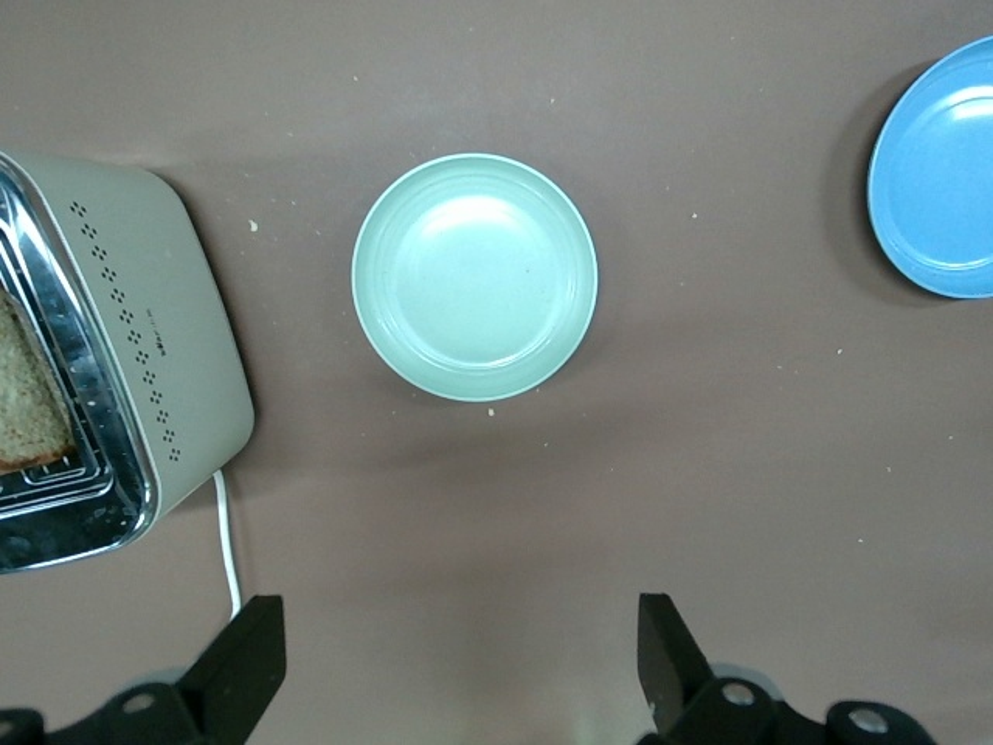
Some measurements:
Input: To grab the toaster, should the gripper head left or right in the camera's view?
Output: Left.
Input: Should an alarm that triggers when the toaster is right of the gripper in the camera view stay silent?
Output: Yes.
